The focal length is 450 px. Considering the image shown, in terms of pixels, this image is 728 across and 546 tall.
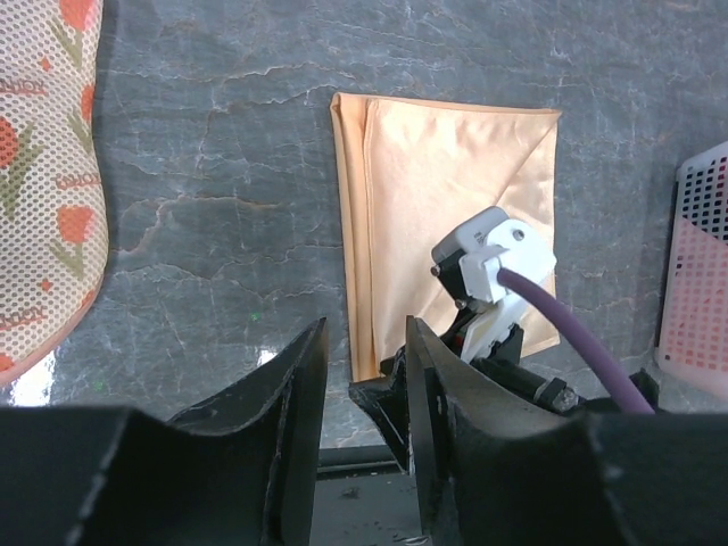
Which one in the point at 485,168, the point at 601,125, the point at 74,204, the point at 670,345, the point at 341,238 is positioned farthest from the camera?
the point at 670,345

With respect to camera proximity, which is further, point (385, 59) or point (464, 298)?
point (385, 59)

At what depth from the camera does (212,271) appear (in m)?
0.31

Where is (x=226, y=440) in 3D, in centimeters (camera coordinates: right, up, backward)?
(-1.6, -1.8, -4.8)

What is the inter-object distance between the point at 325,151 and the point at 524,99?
0.23 metres

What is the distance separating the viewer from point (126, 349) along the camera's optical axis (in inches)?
11.24

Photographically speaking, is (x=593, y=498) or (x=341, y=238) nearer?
(x=593, y=498)

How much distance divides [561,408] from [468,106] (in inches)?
11.26

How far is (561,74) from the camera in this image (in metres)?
0.47

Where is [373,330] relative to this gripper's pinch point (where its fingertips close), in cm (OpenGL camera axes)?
(0.4, -2.6, -21.4)

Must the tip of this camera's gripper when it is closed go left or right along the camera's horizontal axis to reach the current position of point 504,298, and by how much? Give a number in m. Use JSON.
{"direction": "right", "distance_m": 0.063}

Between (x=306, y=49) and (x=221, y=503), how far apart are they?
34.3 cm

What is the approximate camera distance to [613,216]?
520mm

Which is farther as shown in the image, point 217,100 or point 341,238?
point 341,238

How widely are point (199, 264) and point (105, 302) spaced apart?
61 millimetres

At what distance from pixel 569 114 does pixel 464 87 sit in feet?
0.48

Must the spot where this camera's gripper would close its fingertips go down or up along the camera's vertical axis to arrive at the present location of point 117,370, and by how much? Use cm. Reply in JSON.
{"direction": "down", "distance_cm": 4.2}

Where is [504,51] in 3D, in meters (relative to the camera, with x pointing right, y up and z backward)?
(0.130, 0.217, -0.429)

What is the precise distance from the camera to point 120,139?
279 millimetres

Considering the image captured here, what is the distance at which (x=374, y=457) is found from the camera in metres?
0.38

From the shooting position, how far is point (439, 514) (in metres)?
0.08

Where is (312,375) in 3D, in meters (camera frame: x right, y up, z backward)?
(-0.014, -0.024, -0.108)

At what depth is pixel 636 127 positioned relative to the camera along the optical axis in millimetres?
535

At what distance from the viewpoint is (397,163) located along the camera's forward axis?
374 mm

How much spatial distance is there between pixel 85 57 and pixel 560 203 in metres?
0.43

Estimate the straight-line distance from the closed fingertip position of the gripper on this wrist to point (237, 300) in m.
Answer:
0.19

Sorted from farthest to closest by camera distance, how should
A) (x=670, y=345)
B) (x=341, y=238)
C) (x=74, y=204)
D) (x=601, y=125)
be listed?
1. (x=670, y=345)
2. (x=601, y=125)
3. (x=341, y=238)
4. (x=74, y=204)
